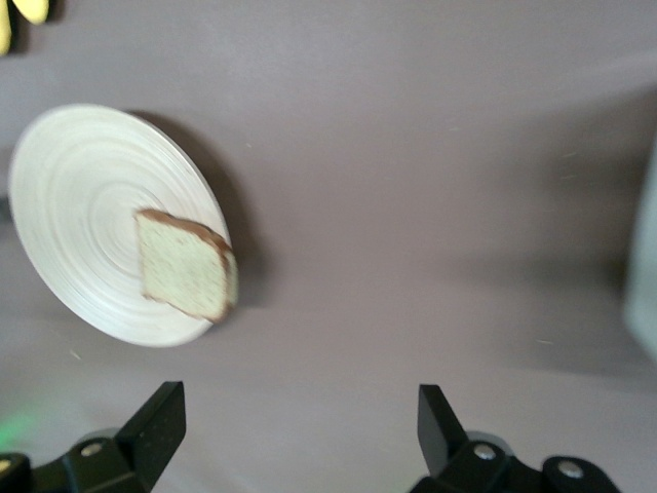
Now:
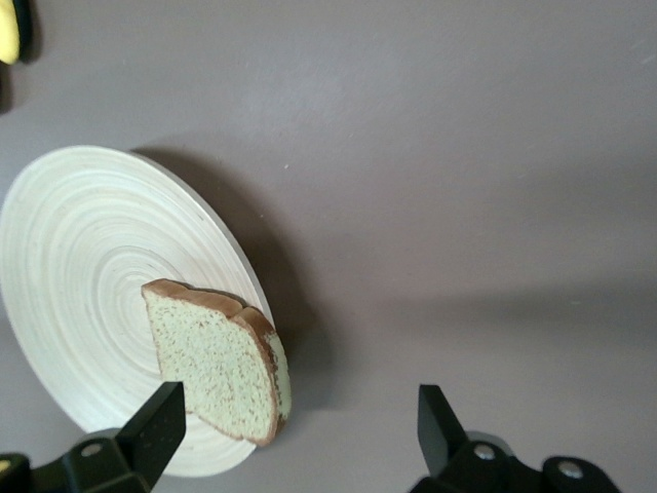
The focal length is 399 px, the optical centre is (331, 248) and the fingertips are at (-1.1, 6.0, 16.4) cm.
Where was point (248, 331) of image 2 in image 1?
[215, 249]
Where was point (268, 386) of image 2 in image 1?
[225, 284]
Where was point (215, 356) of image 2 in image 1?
[188, 264]
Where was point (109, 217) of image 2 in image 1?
[111, 158]
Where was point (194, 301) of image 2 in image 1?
[177, 226]
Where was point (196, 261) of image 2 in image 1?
[178, 198]
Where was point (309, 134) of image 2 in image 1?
[266, 126]
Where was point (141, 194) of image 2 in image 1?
[139, 145]
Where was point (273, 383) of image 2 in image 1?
[228, 282]
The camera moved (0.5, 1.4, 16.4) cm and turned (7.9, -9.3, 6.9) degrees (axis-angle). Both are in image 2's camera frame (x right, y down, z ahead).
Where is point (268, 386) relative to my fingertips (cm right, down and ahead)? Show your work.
Same point in image 1: (225, 284)
Lens distortion: small
Without the rotation = (225, 284) rotated by (-7.9, 9.3, -6.9) degrees = (299, 347)
Disparity in y = 347 − 386 = -39 px
Pixels from centre = 347 − 248 = 99 px
Depth = (focal length × move down − pixels from centre × move ahead) / disparity = (399 × 1.4 − 99 × 16.4) / (-39) = (558.6 − 1623.6) / (-39) = -1065 / (-39) = 27.3 cm
Right of the camera = (x − centre x) × depth / focal length = (268 − 331) × 27.3 / 399 = -4.3 cm
Down from the camera = (y − centre y) × depth / focal length = (386 − 248) × 27.3 / 399 = 9.4 cm
From the fingertips = (right, down, depth) − fingertips = (-4.3, 9.4, 27.3) − (-1.1, 6.0, 16.4) = (-3.2, 3.4, 10.9) cm
Would closing now pinch that exact spot? no
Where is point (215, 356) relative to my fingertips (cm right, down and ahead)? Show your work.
Same point in image 1: (188, 264)
Lens distortion: small
Without the rotation = (188, 264) rotated by (-7.9, 9.3, -6.9) degrees = (262, 331)
Disparity in x = 262 − 215 = 47 px
Pixels from centre = 262 − 331 = -69 px
Depth = (focal length × move right − pixels from centre × move ahead) / disparity = (399 × 0.5 − (-69) × 16.4) / 47 = (199.5 − (-1131.6)) / 47 = 1331.1 / 47 = 28.3 cm
Right of the camera ≈ -8.3 cm
Down from the camera ≈ 7.8 cm
From the fingertips = (right, down, depth) − fingertips = (-8.3, 7.8, 28.3) − (-1.1, 6.0, 16.4) = (-7.2, 1.8, 11.9) cm
Would closing now pinch that exact spot? no
